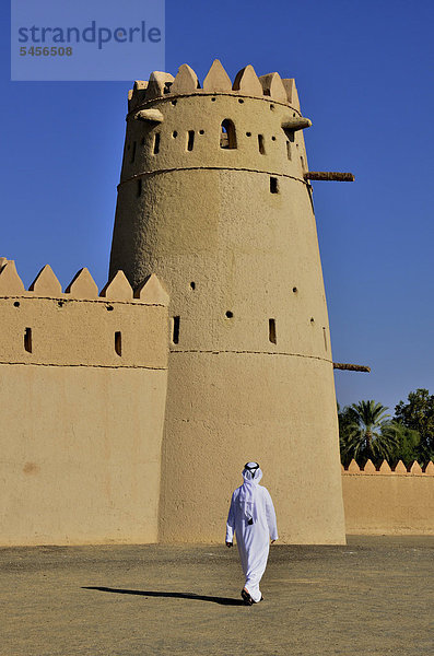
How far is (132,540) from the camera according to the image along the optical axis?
17.3 metres

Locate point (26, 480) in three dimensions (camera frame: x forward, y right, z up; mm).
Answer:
(16750, -3305, -2650)

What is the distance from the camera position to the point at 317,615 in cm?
871

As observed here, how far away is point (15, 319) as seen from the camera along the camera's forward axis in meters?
17.0

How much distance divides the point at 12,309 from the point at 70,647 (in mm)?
10519

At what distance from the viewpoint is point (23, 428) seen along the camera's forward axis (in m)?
16.9

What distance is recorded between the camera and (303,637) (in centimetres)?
762

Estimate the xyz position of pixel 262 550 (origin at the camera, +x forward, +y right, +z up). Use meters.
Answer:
(9.87, 0.47, -2.28)

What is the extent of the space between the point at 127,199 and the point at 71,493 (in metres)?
6.35

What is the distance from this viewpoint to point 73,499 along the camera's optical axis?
16984 mm

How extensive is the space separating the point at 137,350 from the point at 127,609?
29.8 ft

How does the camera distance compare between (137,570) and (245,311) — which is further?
(245,311)

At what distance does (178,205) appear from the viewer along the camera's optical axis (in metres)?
18.9

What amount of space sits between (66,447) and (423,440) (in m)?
28.6

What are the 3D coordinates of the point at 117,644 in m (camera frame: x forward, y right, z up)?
(7.32, -0.76, -2.40)

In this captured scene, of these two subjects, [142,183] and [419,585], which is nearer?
[419,585]

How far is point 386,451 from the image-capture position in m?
38.2

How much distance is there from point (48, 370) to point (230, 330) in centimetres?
350

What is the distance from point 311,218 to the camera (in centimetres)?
2036

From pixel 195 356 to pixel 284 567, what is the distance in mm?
5984
